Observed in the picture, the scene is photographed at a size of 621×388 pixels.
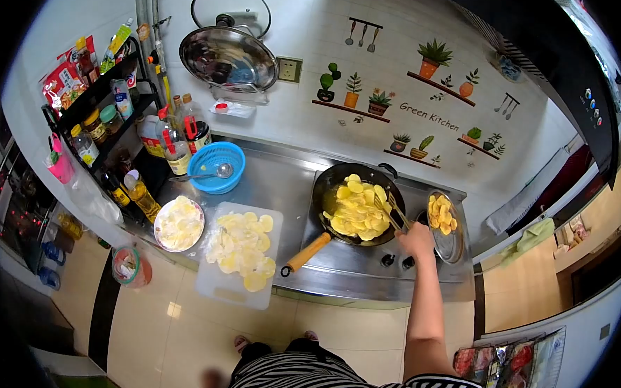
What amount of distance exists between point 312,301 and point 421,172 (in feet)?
3.388

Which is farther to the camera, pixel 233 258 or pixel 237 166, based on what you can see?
pixel 237 166

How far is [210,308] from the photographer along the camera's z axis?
1114 mm

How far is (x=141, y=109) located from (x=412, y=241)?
980 millimetres

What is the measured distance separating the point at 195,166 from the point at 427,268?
801 mm

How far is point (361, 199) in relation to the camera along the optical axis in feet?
2.351

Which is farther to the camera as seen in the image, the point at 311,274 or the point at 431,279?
the point at 311,274

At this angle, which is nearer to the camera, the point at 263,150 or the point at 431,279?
the point at 431,279

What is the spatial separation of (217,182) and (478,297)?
2.147 metres

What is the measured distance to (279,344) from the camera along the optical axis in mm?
1111

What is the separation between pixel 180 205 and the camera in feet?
2.195

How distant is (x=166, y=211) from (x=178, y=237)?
11.7 centimetres

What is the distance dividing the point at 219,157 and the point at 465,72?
0.919 m

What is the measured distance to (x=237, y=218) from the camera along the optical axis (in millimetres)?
687

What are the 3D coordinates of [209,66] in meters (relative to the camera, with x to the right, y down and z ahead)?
(-0.305, -0.378, 0.510)

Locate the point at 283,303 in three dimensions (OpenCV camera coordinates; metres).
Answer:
(-0.184, 0.734, 1.308)

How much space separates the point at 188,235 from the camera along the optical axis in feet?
2.012

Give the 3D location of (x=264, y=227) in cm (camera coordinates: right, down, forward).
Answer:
(-15.3, 11.2, 69.7)

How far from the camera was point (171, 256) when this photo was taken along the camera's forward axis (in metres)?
1.148

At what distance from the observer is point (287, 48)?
541 millimetres

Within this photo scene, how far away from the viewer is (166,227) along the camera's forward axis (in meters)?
0.617
